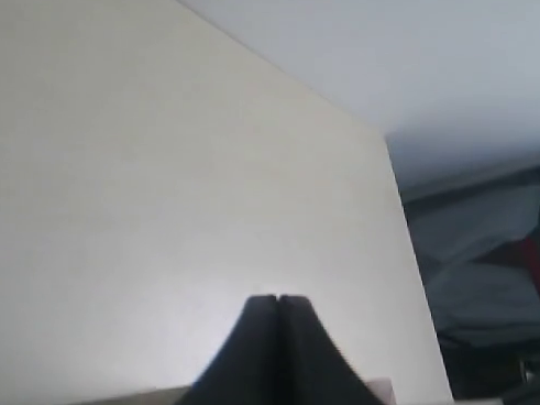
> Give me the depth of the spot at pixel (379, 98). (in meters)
around 0.775 meters
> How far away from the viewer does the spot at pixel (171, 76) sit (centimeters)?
around 41.9 centimeters
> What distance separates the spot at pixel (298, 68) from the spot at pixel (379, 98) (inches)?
around 7.4 inches
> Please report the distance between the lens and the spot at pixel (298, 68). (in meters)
around 0.634 meters
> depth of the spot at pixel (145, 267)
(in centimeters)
around 33.7 centimeters
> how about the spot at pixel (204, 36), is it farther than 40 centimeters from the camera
yep
